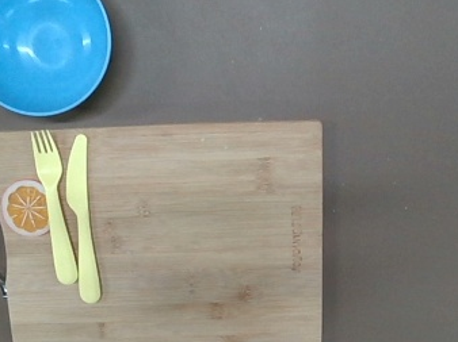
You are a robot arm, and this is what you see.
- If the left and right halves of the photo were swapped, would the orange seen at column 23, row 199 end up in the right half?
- Yes.
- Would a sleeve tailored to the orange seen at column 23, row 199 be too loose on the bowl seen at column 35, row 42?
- No.
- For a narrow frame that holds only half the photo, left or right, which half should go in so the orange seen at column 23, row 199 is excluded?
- Right.
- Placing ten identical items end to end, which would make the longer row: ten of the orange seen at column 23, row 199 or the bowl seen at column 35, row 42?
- The bowl.
